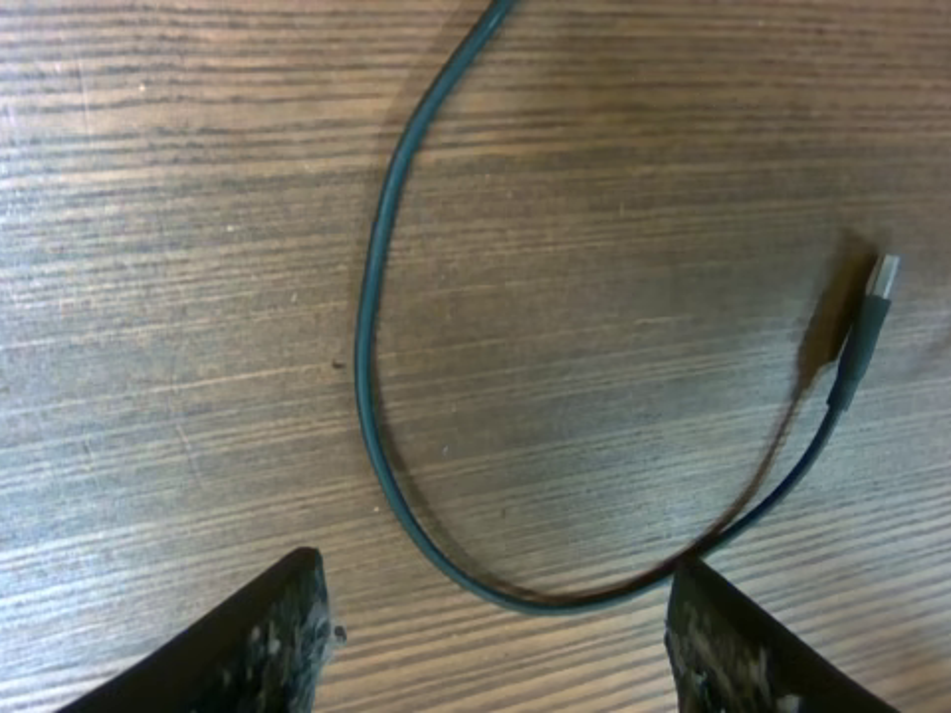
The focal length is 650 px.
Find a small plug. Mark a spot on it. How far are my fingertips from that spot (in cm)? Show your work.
Where the fingertips would meet: pixel (500, 585), depth ≈ 9.5 cm
Small plug: pixel (864, 329), depth ≈ 19.7 cm
Forward = object depth - fingertip depth = 19.7 - 9.5 = 10.2 cm
Right of the fingertips ≈ 11.1 cm
Down from the fingertips ≈ -4.3 cm
Straight-line distance = √(forward² + right² + down²) = √(10.2² + 11.1² + (-4.3)²) = 15.7 cm
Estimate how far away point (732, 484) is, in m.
0.211
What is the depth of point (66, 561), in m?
0.156
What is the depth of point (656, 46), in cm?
15.8
